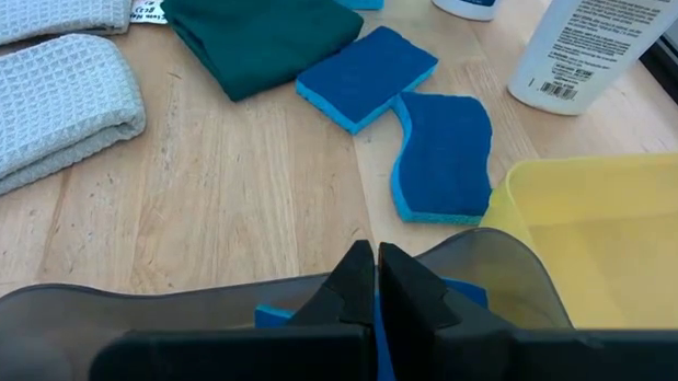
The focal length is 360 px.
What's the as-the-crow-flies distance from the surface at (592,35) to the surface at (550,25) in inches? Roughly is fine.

1 inch

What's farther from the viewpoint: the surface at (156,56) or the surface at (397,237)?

the surface at (156,56)

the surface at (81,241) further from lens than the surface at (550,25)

no

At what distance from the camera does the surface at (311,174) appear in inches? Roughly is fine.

10 inches

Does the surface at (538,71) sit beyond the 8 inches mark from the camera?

yes

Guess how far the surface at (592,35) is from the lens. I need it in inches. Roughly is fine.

10 inches

